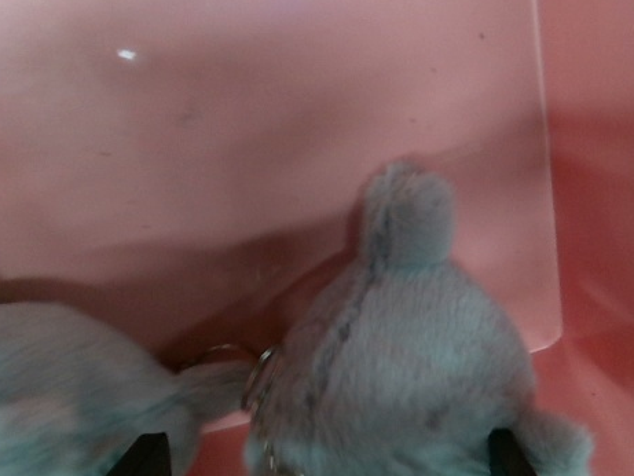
Estimate how far from the lens the spot at pixel 604,39 is. -> ~11 cm
The spot at pixel 11,292 vs the spot at pixel 461,380, which is nearer the lens? -> the spot at pixel 461,380
How far from the camera would you say the spot at pixel 538,149 is? -> ~16 cm
